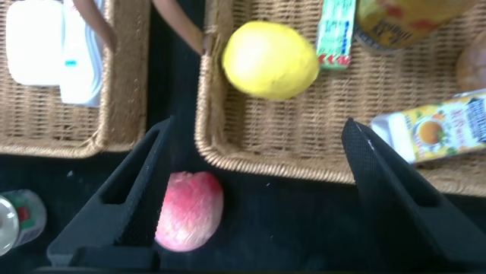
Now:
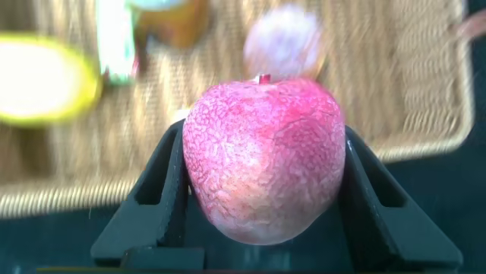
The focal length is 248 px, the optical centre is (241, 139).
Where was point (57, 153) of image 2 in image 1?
[252, 127]
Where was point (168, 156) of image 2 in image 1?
on the gripper
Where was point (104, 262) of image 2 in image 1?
on the gripper
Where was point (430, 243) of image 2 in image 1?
on the gripper
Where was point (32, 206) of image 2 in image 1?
[261, 171]
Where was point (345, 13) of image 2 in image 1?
out of view
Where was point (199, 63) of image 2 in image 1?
[404, 62]
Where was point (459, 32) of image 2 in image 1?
out of view
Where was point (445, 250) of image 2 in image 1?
on the gripper
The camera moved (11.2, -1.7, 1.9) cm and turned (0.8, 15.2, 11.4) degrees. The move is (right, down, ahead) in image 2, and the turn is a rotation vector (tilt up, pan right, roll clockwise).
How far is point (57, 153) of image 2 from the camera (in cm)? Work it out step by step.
Same point in image 1: (252, 127)
Lens distortion: small
Corrected for the turn = (252, 127) rotated by (-0.8, -15.2, -11.4) degrees = (183, 135)
Shift in x = 183 - 57 = 126 px
Pixels from centre = 183 - 241 = -58 px
Depth = (focal length * move right - pixels from centre * move ahead) / shift = (248 * 11.2 - (-58) * 1.9) / 126 = (2777.6 - (-110.2)) / 126 = 2887.8 / 126 = 22.9 cm
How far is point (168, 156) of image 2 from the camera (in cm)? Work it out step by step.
Same point in image 1: it moves with the camera, so can't triangulate
Depth ~ 10.4 cm
